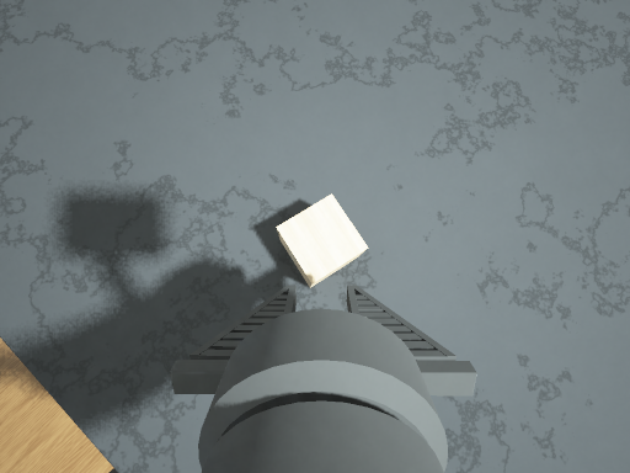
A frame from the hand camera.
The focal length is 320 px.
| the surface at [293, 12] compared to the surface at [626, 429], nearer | the surface at [626, 429] |
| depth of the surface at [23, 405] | 88.3 cm |
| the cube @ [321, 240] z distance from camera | 18.6 cm |
